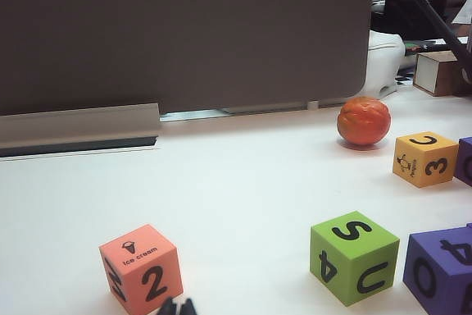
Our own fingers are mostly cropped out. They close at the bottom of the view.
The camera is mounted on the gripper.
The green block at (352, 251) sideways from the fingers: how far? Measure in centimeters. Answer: Right: 11.5 cm.
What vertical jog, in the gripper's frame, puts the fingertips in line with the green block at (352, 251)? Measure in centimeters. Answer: Down: 12.8 cm.
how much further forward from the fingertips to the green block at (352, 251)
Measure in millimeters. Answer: 158 mm.
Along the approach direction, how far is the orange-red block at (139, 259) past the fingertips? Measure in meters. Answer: 0.160 m.
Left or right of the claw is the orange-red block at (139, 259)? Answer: Left.
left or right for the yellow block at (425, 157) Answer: Right.
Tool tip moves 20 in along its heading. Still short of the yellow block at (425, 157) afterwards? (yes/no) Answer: No.
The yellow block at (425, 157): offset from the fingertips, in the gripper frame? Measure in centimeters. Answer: Right: 25.4 cm, down: 14.0 cm, forward: 33.2 cm.
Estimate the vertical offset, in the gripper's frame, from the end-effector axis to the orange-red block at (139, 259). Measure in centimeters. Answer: Down: 14.4 cm.
